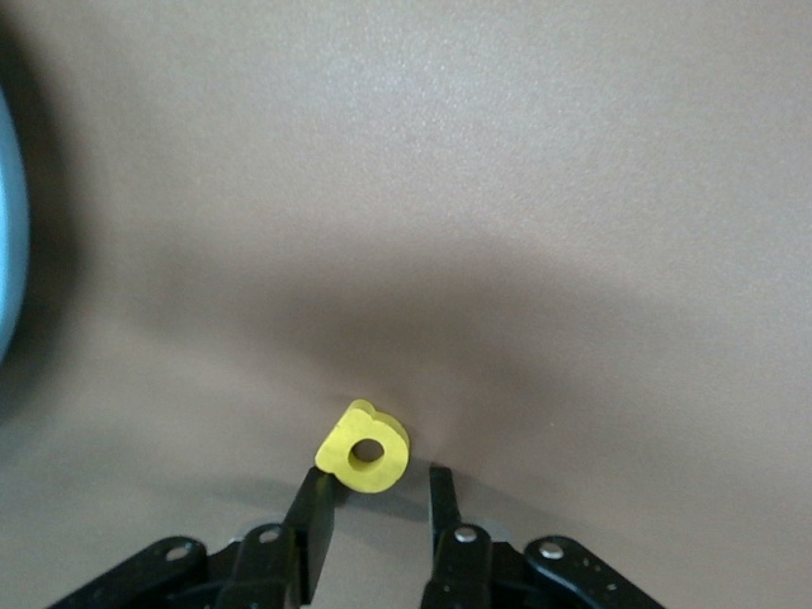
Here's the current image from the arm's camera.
In the left-right direction, how far is the blue plate at (x=13, y=178) from the fingers?
Left by 8.3 cm

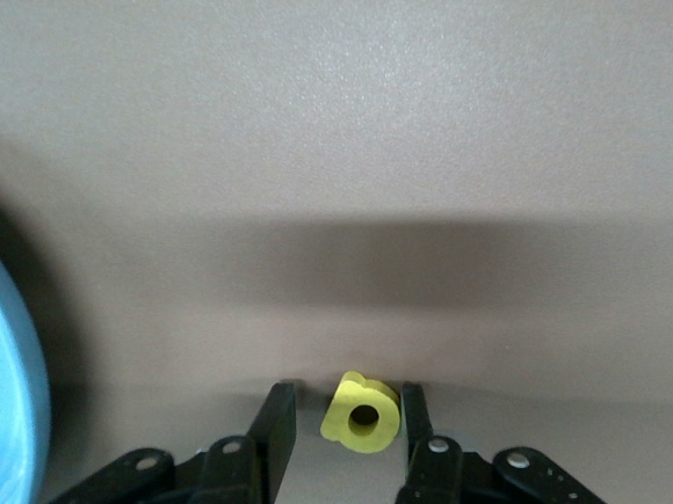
In the left-right direction, how far is the round blue shallow plate at (x=24, y=384) from the fingers?
Left by 9.3 cm

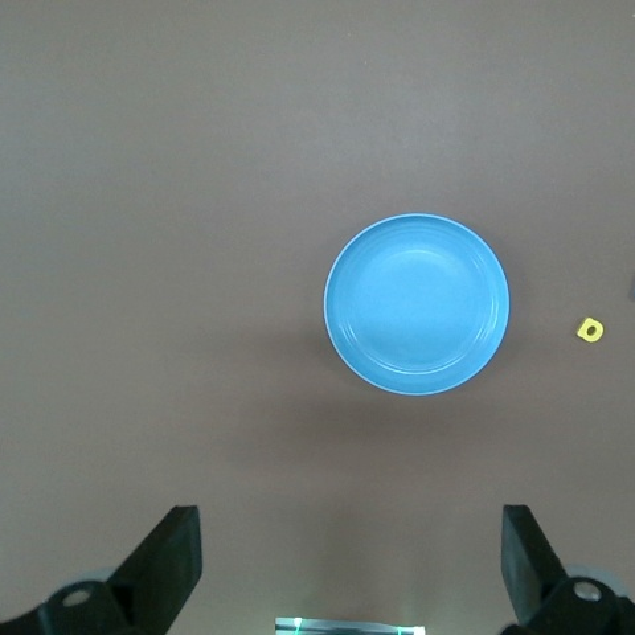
In the left-right direction, how far is the blue plate at (x=417, y=298) from the fingers?
Right by 4.5 cm

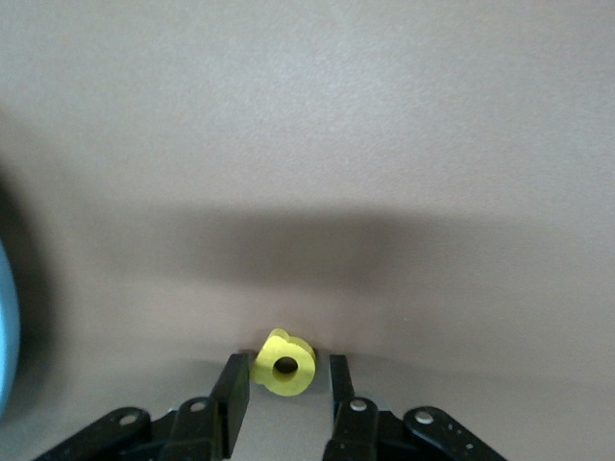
In the left-right direction, how far is the round blue shallow plate at (x=10, y=309) from the fingers?
Left by 9.7 cm

